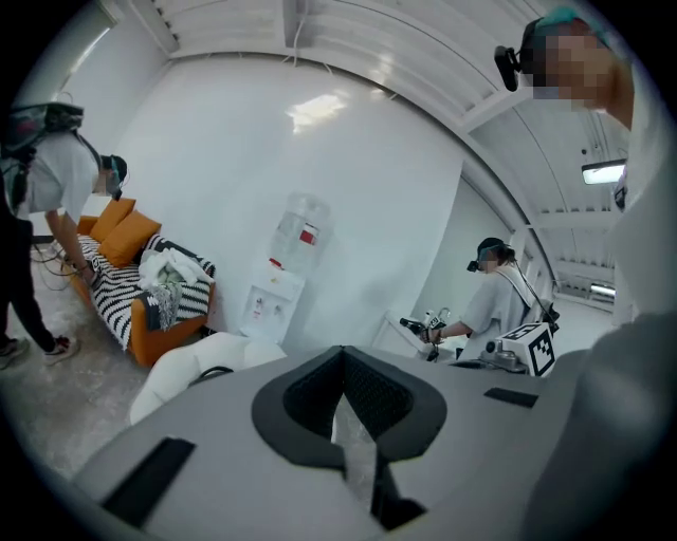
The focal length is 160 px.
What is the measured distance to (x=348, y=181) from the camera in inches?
43.33

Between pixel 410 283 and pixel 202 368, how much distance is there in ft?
4.81

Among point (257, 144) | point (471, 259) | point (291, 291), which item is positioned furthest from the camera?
point (471, 259)

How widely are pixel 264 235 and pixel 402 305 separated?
1227mm

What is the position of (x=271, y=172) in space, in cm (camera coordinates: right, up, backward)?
(-49.3, 70.8, -100.6)

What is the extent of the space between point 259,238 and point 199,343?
2.494ft

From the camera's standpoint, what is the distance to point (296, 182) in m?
1.04

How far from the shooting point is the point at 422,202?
1.22 metres

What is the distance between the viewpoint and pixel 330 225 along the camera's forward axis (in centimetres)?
112.5

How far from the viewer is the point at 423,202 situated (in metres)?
1.22

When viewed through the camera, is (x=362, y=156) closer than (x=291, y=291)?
No

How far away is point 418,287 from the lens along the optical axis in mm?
1307

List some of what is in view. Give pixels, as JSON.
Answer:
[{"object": "seat", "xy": [196, 365]}]

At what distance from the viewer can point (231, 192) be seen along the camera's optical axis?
3.204ft

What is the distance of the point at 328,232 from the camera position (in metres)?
1.13

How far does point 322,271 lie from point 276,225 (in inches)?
18.14

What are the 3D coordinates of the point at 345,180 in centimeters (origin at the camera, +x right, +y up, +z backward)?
(4.5, 67.0, -109.6)

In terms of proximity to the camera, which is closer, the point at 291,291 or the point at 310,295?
the point at 291,291
